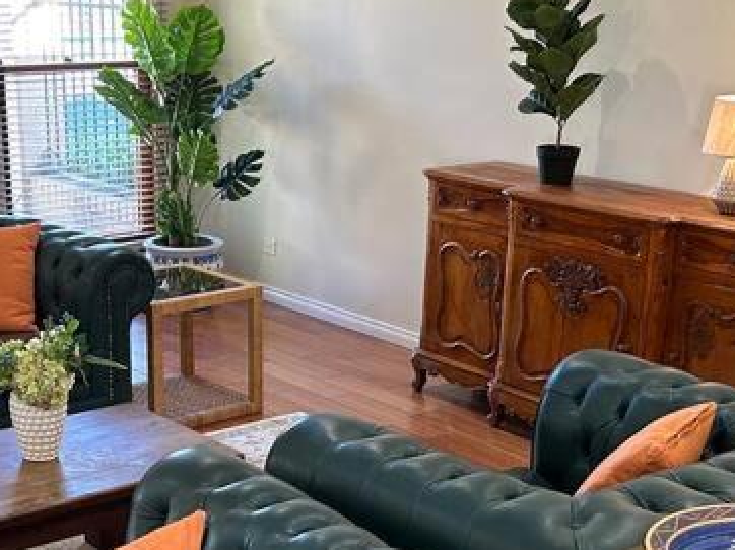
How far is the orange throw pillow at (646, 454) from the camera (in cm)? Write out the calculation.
Edge pixels: (576, 494), (715, 404)
Physical size ≈ 38.3 cm
Size in pixels = sqrt((715 - 576)^2 + (494 - 404)^2) = 166 px
Focal length ≈ 1370 px
Depth = focal length * physical size / size in pixels = 1370 * 38.3 / 166 = 316.1 cm
